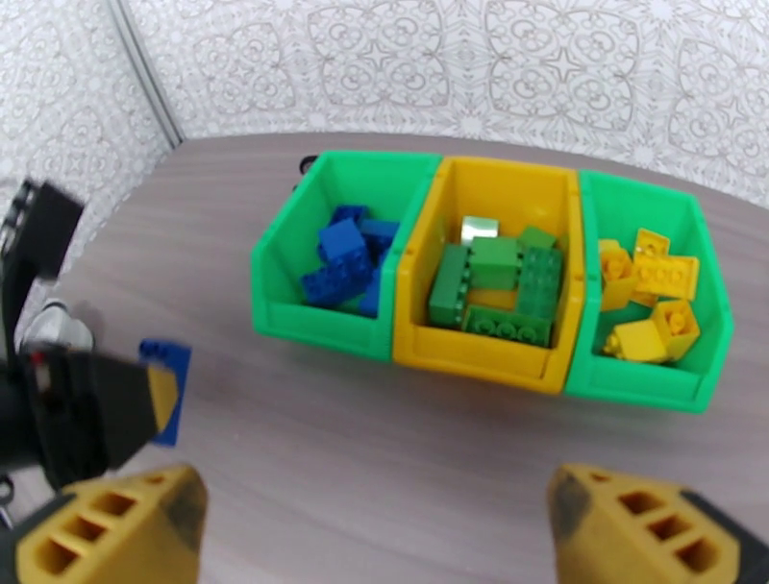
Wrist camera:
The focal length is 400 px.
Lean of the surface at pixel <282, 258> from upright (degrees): 3
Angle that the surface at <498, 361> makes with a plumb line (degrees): 48
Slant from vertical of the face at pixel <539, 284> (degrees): 77
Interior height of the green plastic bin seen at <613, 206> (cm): 8
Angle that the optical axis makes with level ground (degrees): 51
